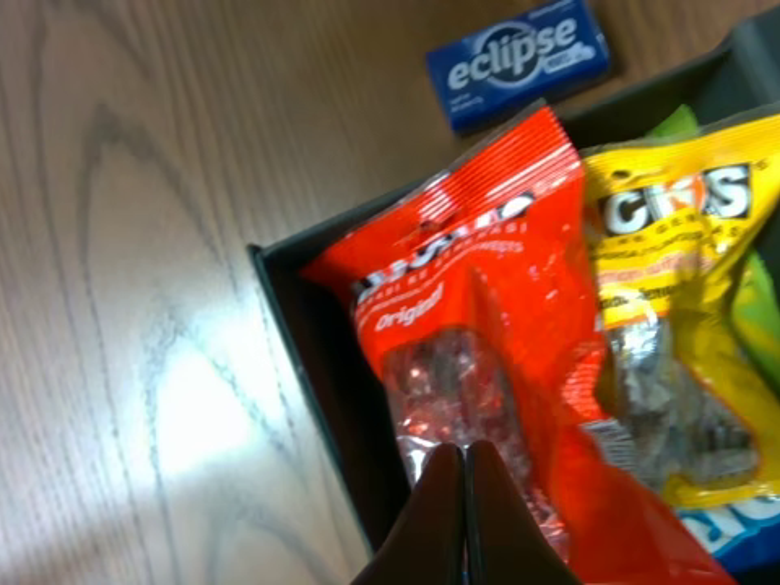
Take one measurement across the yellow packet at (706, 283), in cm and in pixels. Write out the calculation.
Real size ≈ 12.7 cm
Edge pixels: (687, 137), (735, 500)
Size in pixels = √((735 - 687)² + (500 - 137)²) = 366 px
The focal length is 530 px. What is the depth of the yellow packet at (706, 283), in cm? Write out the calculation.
Depth = focal length · real size / size in pixels = 530 · 12.7 / 366 = 18.4 cm
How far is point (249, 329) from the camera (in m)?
0.263
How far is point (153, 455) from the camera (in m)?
0.264
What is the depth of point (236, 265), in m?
0.266
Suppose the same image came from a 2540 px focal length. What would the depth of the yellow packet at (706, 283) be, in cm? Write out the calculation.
Depth = focal length · real size / size in pixels = 2540 · 12.7 / 366 = 88.1 cm
